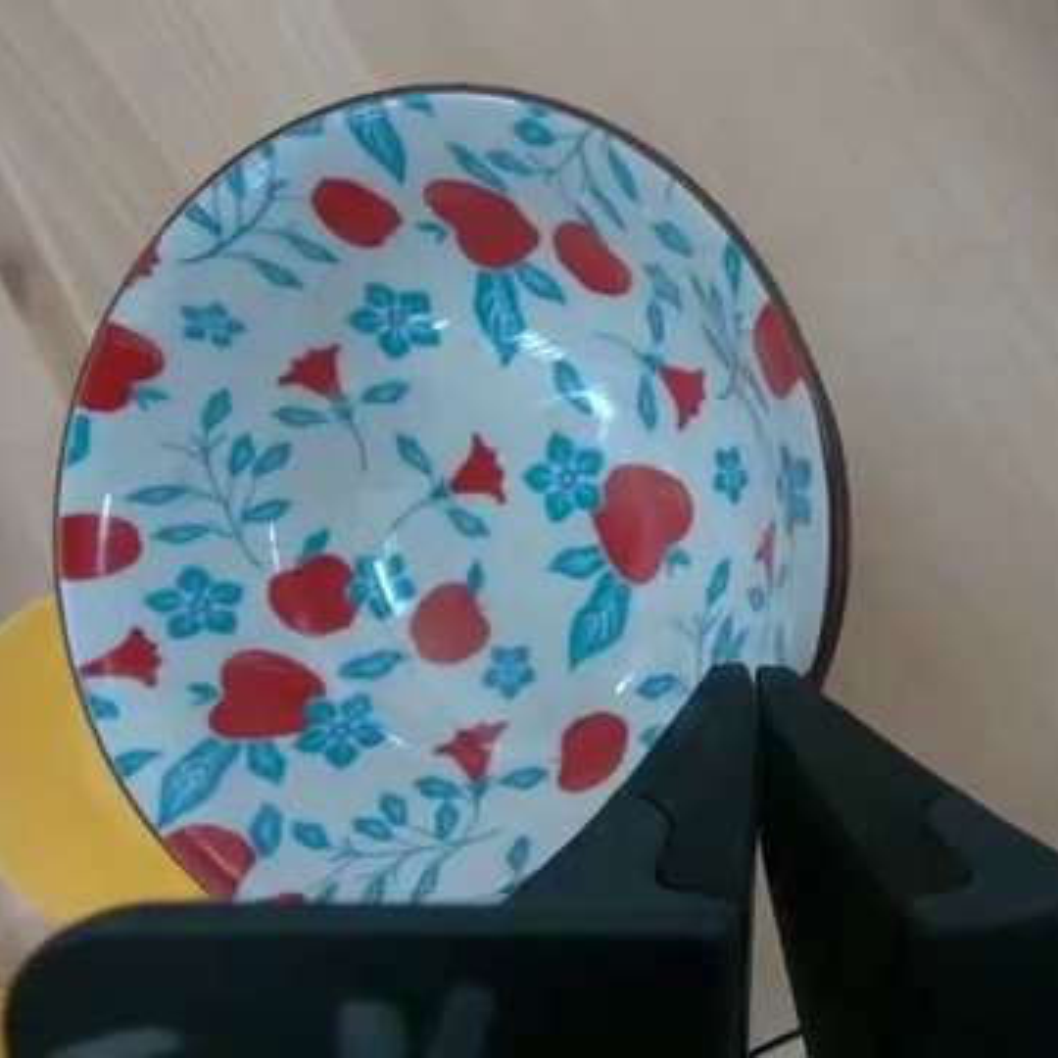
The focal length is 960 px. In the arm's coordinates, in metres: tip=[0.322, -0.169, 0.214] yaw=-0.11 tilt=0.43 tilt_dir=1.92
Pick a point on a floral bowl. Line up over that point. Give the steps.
Floral bowl: at (451, 489)
Where the gripper would land: (819, 604)
Gap right in the picture: about -0.056 m
Gap up in the picture: about 0.028 m
Picture right, in the arm's axes = (cos(yaw), sin(yaw)) = (cos(-0.11), sin(-0.11)) = (0.994, -0.110)
Picture up, in the arm's axes = (-sin(yaw), cos(yaw)) = (0.110, 0.994)
Move = gap right * picture right + gap up * picture up = -0.056 * (0.994, -0.110) + 0.028 * (0.110, 0.994) = (-0.053, 0.034) m
Target = tip + move = (0.322, -0.169) + (-0.053, 0.034) = (0.269, -0.135) m
Length of the move = sqrt((-0.053)^2 + 0.034^2) = 0.063 m
Lined up before moving (within 0.02 m)? 0.063 >= 0.02, so no
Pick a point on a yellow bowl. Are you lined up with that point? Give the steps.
Yellow bowl: at (72, 847)
Where the gripper would land: (819, 604)
Gap right in the picture: about -0.281 m
Gap up in the picture: about -0.095 m
Picture right, in the arm's axes = (cos(yaw), sin(yaw)) = (cos(-0.11), sin(-0.11)) = (0.994, -0.110)
Picture up, in the arm's axes = (-sin(yaw), cos(yaw)) = (0.110, 0.994)
Move = gap right * picture right + gap up * picture up = -0.281 * (0.994, -0.110) + (-0.095) * (0.110, 0.994) = (-0.290, -0.064) m
Target = tip + move = (0.322, -0.169) + (-0.290, -0.064) = (0.032, -0.233) m
Length of the move = sqrt((-0.290)^2 + (-0.064)^2) = 0.297 m
Lined up (within 0.02 m)? 0.297 >= 0.02, so no
